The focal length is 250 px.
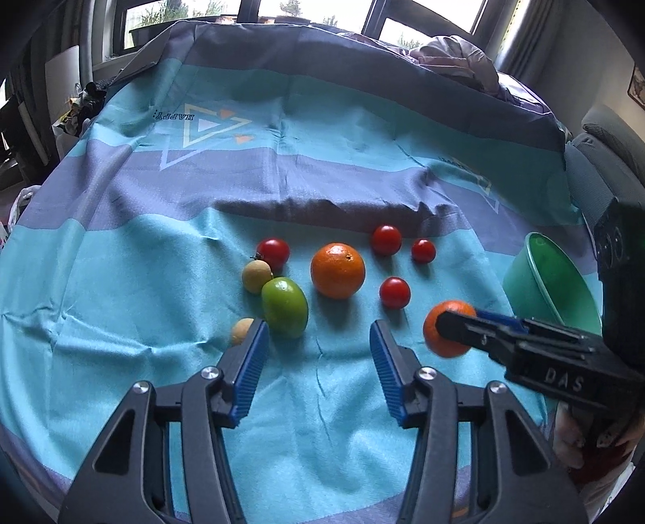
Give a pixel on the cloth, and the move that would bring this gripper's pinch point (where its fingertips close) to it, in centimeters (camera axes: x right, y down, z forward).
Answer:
[161,282], offset (-12.5, -2.1, 3.1)

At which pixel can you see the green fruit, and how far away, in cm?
(284, 306), 16.8 cm

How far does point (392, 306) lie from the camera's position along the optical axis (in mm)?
211

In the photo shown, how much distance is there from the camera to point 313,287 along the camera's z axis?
21.5 cm

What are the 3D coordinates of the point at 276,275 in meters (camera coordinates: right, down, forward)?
(-0.041, 0.010, 0.213)

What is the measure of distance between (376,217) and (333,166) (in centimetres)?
12.8

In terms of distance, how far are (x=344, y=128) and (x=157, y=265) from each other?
0.396m

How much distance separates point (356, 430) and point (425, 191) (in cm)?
31.2

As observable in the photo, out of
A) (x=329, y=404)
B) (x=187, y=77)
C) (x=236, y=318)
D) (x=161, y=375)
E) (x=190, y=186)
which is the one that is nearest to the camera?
(x=161, y=375)

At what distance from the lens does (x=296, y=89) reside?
403 millimetres

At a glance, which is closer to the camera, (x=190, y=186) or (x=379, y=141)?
(x=190, y=186)

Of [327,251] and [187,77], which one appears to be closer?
[327,251]

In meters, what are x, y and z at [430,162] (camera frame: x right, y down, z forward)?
(0.195, -0.186, 0.395)

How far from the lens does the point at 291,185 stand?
0.250 meters

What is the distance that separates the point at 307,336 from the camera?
18.4 centimetres

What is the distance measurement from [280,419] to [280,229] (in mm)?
162

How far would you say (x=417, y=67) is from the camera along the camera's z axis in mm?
442

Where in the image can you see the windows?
[306, 12]

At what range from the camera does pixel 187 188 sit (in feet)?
0.816

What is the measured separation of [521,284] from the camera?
0.209 metres
